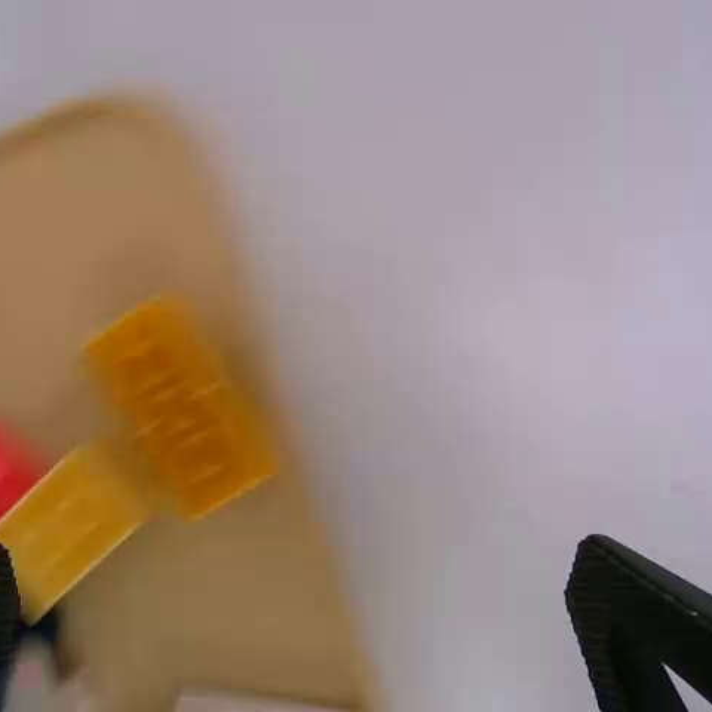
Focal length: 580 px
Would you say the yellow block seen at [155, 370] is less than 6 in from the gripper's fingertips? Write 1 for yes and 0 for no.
1
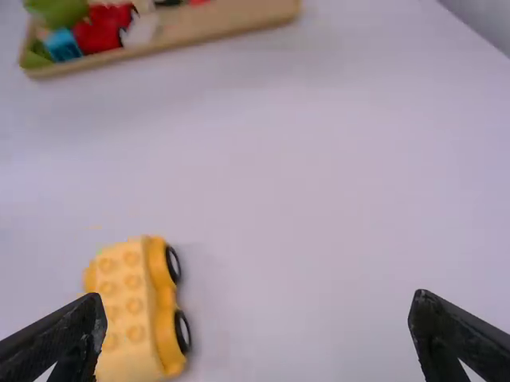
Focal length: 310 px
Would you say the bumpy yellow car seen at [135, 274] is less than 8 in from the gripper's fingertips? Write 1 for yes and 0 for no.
1
